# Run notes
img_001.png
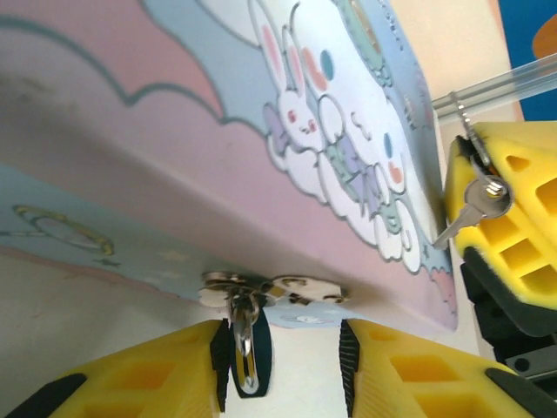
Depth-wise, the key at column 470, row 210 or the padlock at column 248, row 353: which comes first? the padlock
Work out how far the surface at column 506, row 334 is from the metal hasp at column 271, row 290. approximately 0.13 m
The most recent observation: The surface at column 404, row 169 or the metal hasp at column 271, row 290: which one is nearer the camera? the metal hasp at column 271, row 290
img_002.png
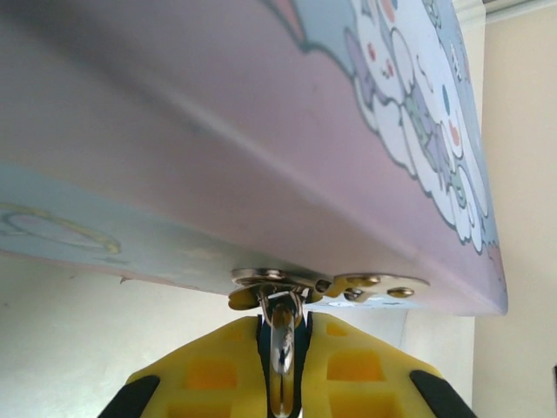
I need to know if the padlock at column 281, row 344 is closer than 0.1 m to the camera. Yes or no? yes
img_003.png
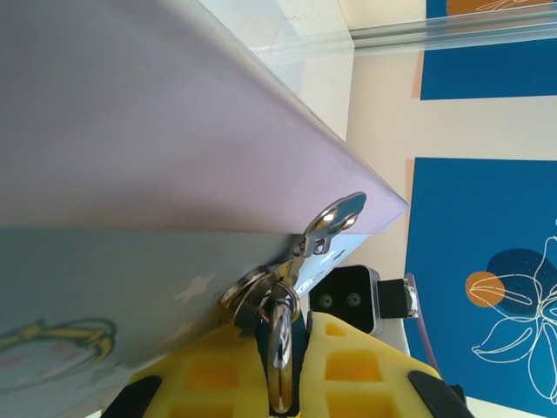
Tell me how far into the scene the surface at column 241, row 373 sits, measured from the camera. approximately 0.06 m
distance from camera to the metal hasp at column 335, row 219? approximately 0.09 m
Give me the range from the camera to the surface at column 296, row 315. approximately 0.08 m
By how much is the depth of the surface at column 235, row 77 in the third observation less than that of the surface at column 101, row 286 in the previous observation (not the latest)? 0.06 m
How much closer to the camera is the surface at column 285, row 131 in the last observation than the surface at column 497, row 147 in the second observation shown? 0.50 m
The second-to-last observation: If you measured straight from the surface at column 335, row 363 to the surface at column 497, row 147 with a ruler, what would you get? approximately 0.61 m
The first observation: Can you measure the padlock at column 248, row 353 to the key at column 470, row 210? approximately 0.09 m
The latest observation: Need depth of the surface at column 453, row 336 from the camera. approximately 0.60 m
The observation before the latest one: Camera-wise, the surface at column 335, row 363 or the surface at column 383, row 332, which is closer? the surface at column 335, row 363
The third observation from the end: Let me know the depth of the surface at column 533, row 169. approximately 0.10 m
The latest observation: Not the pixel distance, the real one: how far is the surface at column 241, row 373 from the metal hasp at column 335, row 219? approximately 0.04 m
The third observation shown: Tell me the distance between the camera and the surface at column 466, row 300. approximately 0.60 m
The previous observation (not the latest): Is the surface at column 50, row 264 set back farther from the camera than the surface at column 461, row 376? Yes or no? no
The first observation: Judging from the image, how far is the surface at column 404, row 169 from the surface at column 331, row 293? approximately 0.05 m
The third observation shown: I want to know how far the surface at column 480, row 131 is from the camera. approximately 0.61 m
